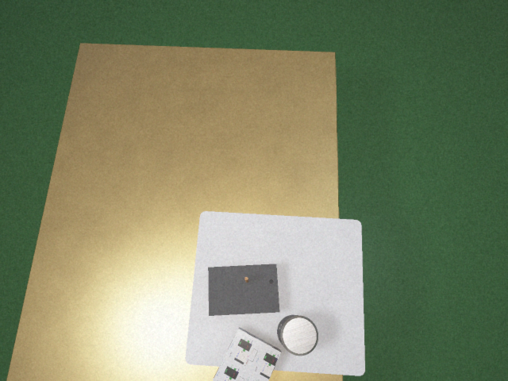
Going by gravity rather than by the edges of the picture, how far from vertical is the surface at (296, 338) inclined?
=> 90 deg.
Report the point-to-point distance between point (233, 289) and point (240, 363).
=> 13 centimetres.
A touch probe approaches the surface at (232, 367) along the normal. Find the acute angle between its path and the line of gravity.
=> 0 deg.
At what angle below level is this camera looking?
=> 72 deg.
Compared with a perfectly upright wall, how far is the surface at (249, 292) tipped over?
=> 90 deg.
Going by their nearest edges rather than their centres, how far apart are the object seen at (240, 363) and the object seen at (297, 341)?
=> 1 centimetre.
